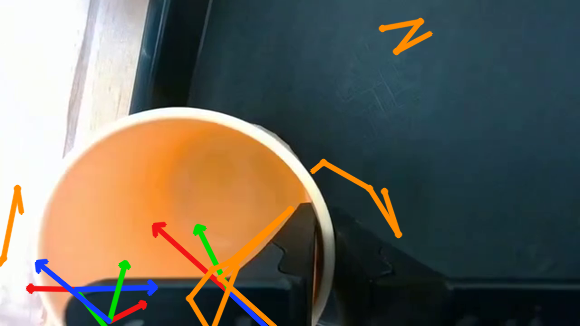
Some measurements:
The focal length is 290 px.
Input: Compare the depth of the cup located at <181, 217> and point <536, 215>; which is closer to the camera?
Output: cup located at <181, 217>
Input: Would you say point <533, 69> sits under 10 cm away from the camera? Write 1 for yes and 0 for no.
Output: 0
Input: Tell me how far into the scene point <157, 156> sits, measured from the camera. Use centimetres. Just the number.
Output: 12.1
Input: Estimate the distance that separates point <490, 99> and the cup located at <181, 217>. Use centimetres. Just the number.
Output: 17.9
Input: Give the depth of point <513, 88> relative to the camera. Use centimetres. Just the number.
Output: 16.1
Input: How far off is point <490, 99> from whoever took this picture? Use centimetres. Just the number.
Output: 16.3
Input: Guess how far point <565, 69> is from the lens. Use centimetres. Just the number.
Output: 15.9
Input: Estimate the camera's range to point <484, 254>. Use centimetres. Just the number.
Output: 17.6
